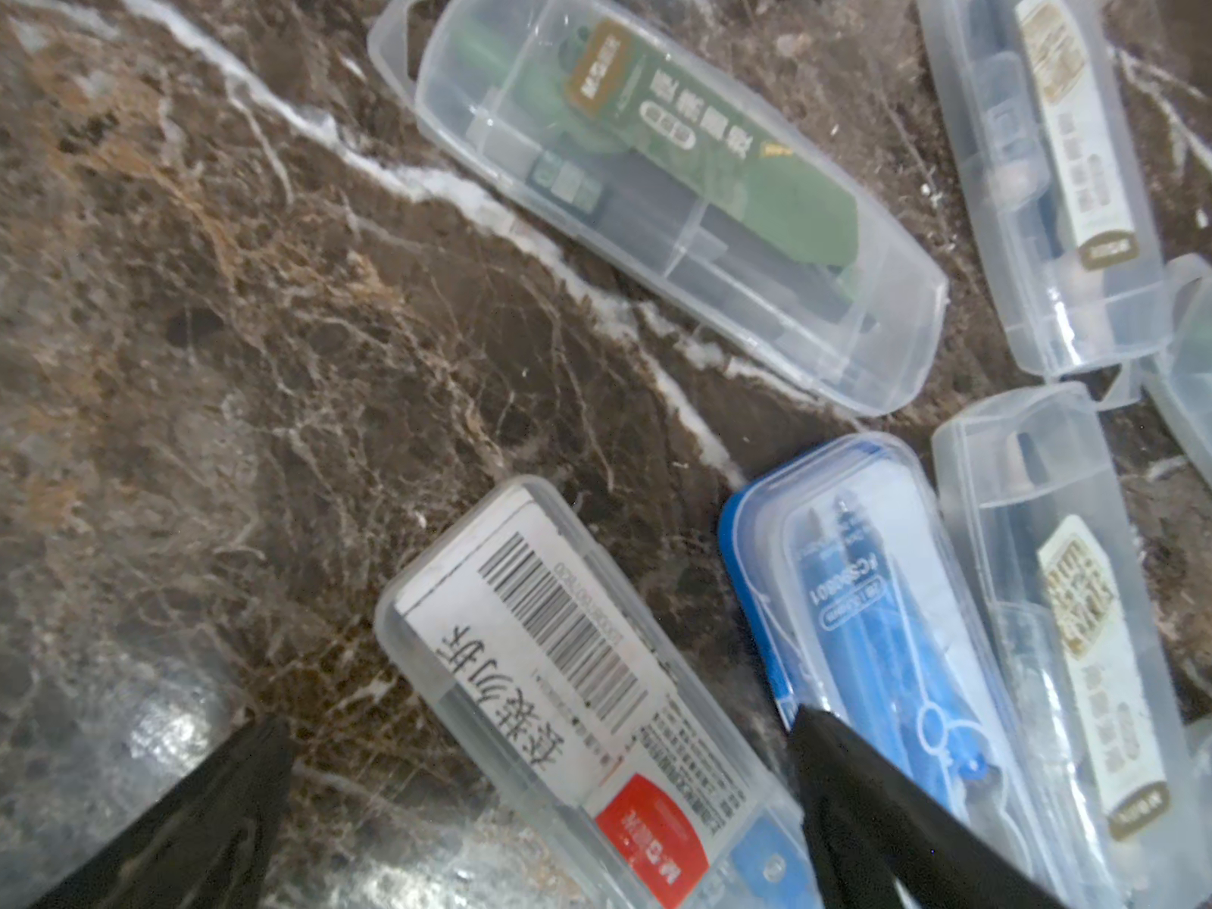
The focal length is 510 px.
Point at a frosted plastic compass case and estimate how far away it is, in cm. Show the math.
Location: (602, 127)
Opposite edges: (612, 260), (730, 79)
Apparent size = sqrt((730 - 612)^2 + (260 - 79)^2) = 216 px
Real size ≈ 4.5 cm
Depth = focal length * real size / apparent size = 510 * 4.5 / 216 = 10.6 cm
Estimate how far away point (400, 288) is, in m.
0.109
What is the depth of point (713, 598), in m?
0.122
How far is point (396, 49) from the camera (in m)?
0.104
